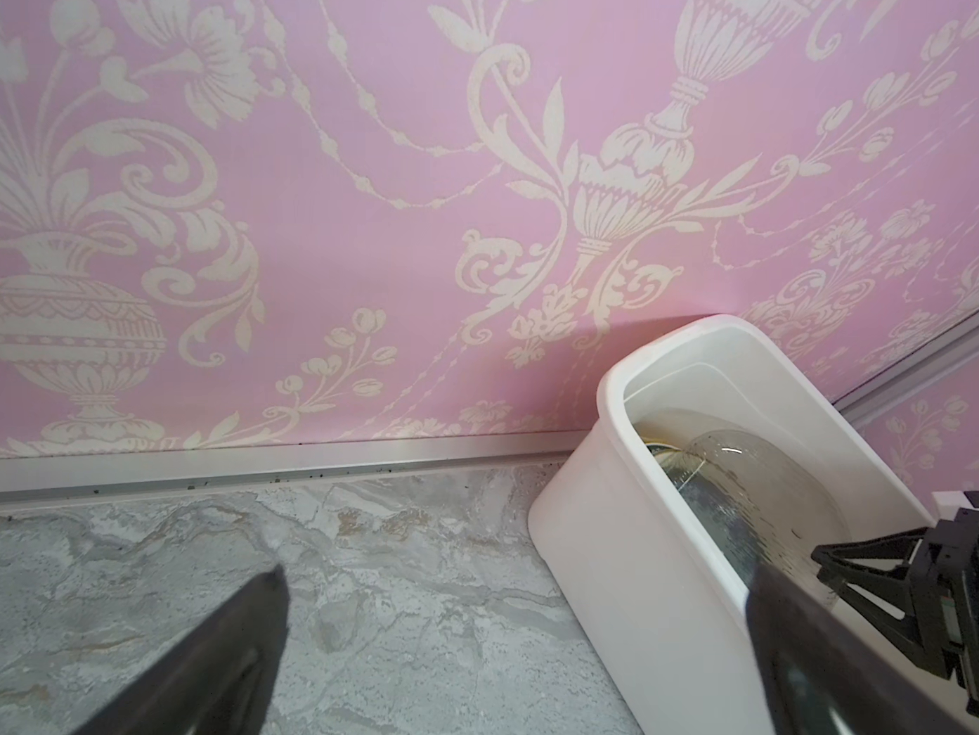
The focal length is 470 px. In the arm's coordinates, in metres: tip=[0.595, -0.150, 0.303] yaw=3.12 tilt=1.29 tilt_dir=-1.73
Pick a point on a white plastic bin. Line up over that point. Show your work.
White plastic bin: at (651, 586)
Spot straight below the gripper: below the picture
Gap right in the picture ≈ 0.170 m
Gap up in the picture ≈ 0.072 m
Picture right, in the arm's axes = (cos(yaw), sin(yaw)) = (cos(3.12), sin(3.12)) = (-1.000, 0.022)
Picture up, in the arm's axes = (-sin(yaw), cos(yaw)) = (-0.022, -1.000)
Move = gap right × picture right + gap up × picture up = 0.170 × (-1.000, 0.022) + 0.072 × (-0.022, -1.000) = (-0.172, -0.068) m
Target = tip + move = (0.595, -0.150) + (-0.172, -0.068) = (0.423, -0.218) m
Length of the move = √((-0.172)² + (-0.068)²) = 0.185 m
Lined up before the move (within 0.02 m)? 0.185 ≥ 0.02, so no
